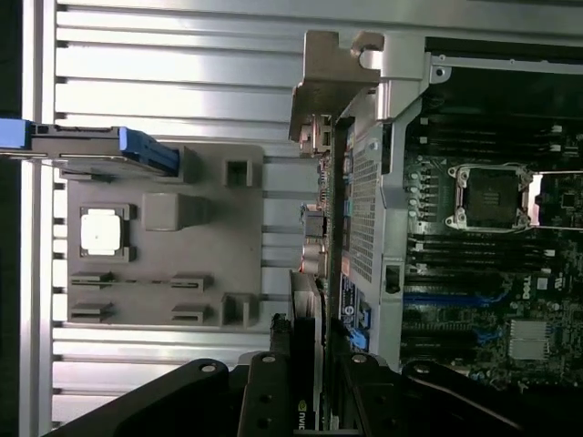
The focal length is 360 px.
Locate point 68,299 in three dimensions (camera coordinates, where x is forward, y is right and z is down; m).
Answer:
(0.404, -0.252, 0.087)

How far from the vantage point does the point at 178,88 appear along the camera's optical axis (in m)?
0.407

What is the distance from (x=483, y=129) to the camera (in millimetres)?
396

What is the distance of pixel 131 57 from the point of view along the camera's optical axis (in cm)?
40.4

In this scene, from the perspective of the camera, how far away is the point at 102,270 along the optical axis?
0.403 metres

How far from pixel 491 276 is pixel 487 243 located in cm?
3.8

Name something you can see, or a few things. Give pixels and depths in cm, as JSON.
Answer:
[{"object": "gpu", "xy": [316, 223], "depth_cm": 14.4}]

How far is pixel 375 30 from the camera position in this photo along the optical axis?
40.8 centimetres

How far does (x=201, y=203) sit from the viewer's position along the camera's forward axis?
1.240 feet

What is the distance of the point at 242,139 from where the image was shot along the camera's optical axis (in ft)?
1.350

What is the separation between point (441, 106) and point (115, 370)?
0.471m

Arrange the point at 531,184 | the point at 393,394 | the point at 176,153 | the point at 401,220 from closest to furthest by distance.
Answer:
the point at 393,394
the point at 401,220
the point at 176,153
the point at 531,184

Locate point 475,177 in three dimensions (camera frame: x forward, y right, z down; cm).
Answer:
(39.8, 20.7, -5.0)

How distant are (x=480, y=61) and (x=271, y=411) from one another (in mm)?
266

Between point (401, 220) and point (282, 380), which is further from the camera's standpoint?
point (401, 220)

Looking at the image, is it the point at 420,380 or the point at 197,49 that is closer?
the point at 420,380

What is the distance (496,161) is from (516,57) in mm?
174

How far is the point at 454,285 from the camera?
1.323 ft
